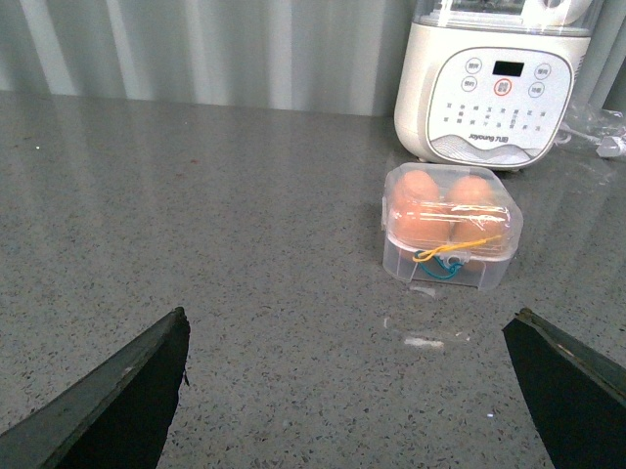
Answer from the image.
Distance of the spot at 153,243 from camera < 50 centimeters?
yes

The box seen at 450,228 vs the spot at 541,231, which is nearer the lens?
It looks like the box seen at 450,228 is nearer.

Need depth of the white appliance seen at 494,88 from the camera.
About 44.0 centimeters.

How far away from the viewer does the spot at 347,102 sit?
It's roughly 72.4 centimeters from the lens.

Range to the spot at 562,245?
Close to 37.6 centimeters.

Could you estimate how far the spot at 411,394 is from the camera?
The depth is 22.2 centimeters.

